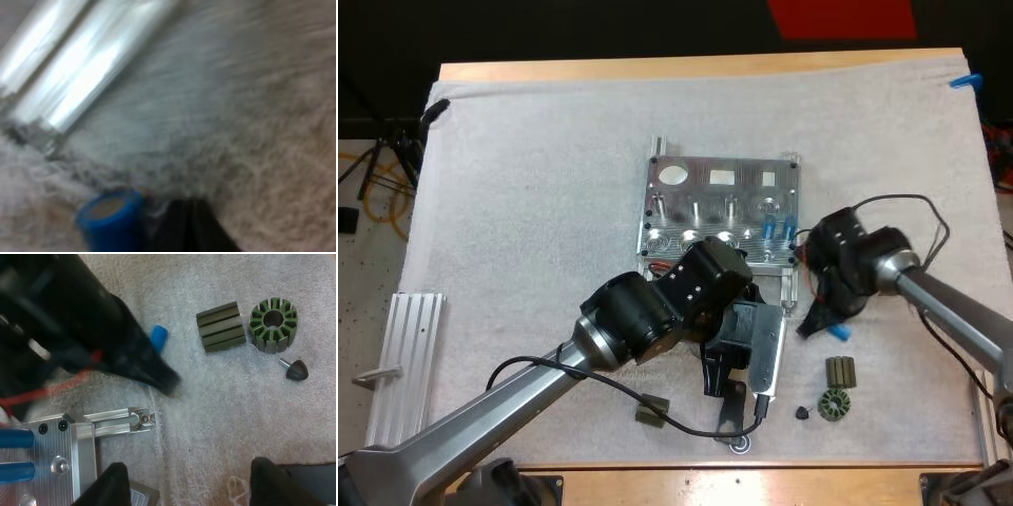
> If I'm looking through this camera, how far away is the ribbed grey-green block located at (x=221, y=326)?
about 0.294 meters
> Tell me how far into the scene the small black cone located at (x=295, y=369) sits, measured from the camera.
about 0.290 meters
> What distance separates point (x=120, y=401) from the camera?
about 0.352 meters
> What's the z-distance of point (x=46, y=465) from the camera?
about 0.298 meters
